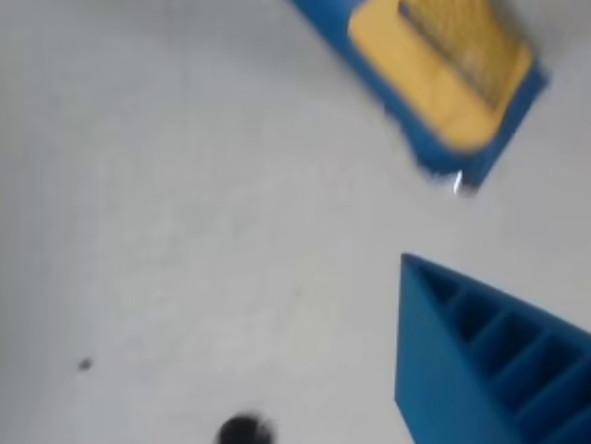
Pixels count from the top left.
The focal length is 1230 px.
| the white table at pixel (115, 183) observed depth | 34.1 cm |
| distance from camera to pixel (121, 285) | 35.2 cm |
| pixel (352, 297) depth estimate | 36.2 cm |
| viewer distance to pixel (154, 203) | 34.4 cm |
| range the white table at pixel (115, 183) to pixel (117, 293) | 3.4 cm |
